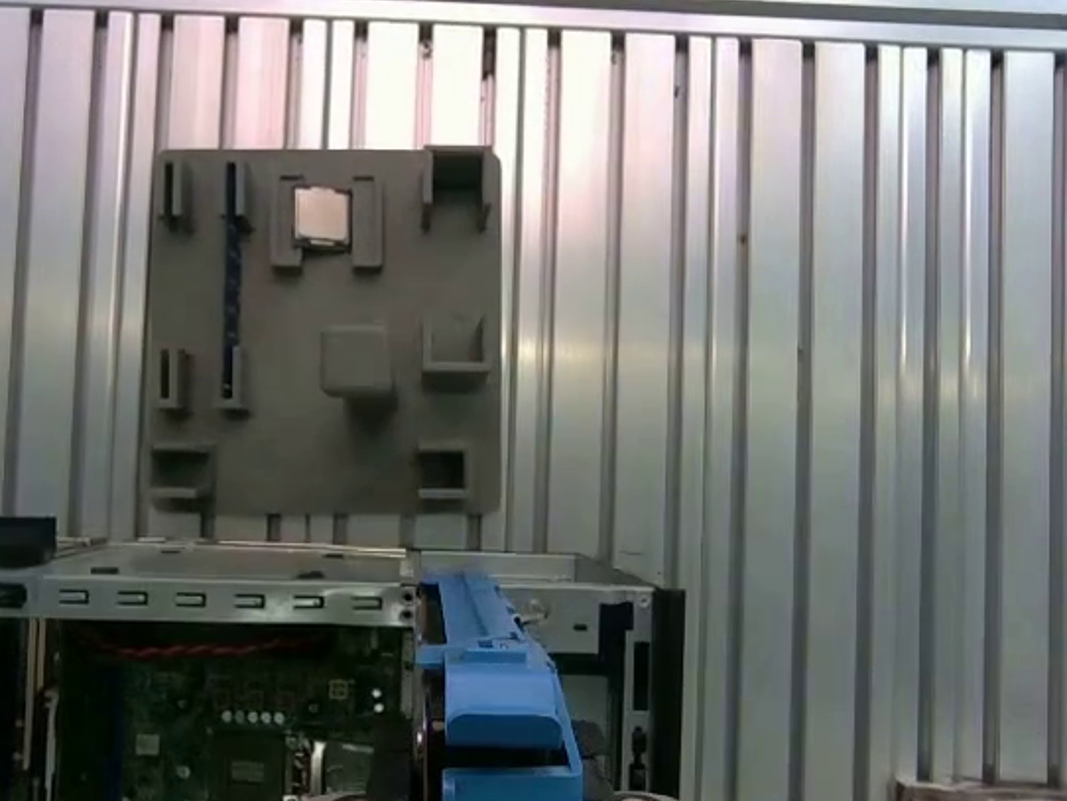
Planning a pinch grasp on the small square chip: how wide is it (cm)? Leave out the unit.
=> 3.2
